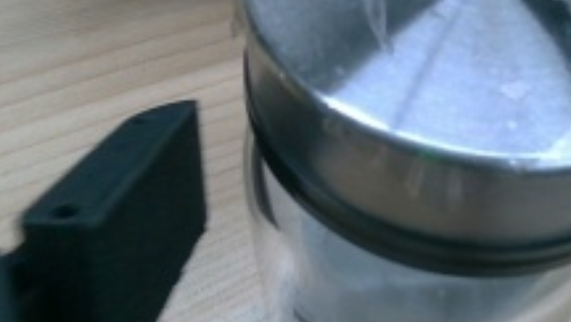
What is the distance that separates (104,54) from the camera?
9.91 inches

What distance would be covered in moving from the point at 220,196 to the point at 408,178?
151 millimetres

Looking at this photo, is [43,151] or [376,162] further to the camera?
[43,151]

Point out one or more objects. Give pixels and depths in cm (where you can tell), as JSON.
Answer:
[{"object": "steel lid", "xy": [487, 46]}, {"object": "white jar", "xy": [461, 178], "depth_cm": 6.6}]

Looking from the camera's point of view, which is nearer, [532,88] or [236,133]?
[532,88]

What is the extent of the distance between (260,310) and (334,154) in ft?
0.430

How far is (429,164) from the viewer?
5.9cm

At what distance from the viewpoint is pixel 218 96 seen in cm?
23.7

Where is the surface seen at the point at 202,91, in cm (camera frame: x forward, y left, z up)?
(23.8, 3.3, 2.9)

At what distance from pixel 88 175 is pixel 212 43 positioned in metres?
0.187

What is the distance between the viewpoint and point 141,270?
7.9 cm

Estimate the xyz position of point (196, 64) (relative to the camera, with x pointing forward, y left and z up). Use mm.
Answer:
(247, 37, 41)

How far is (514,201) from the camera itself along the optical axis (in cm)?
6.8

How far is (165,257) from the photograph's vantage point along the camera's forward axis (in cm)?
8.6

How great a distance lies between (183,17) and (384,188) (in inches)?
8.47

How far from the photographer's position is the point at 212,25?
0.263m

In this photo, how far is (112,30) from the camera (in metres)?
0.261
